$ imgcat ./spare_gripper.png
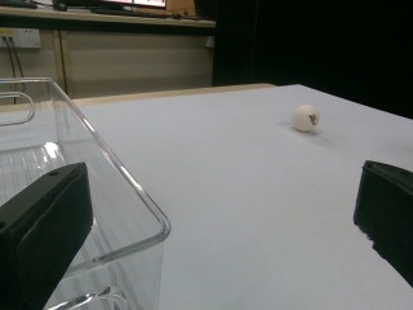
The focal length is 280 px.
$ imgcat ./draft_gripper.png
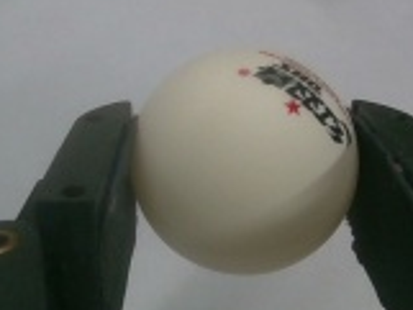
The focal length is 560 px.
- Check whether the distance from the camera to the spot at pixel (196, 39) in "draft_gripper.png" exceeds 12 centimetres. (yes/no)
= yes
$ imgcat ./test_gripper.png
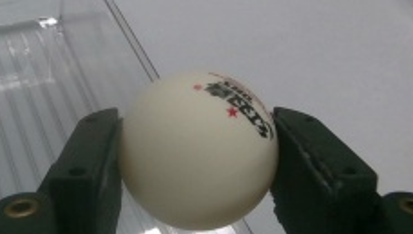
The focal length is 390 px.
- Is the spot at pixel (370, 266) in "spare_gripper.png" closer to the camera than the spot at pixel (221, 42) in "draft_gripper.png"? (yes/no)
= yes
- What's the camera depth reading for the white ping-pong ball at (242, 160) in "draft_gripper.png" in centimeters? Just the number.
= 7.3
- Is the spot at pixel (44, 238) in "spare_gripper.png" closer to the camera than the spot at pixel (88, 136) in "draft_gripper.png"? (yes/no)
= yes
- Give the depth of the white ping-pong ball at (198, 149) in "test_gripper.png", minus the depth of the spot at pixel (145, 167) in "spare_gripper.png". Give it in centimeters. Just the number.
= -21.5
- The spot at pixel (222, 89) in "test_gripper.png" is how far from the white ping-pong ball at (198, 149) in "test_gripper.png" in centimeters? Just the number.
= 1.4
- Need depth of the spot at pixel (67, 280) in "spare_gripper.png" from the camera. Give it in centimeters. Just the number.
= 8.4
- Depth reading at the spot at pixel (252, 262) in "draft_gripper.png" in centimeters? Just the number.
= 8.3
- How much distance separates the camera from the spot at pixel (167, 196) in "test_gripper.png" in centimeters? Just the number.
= 7.7
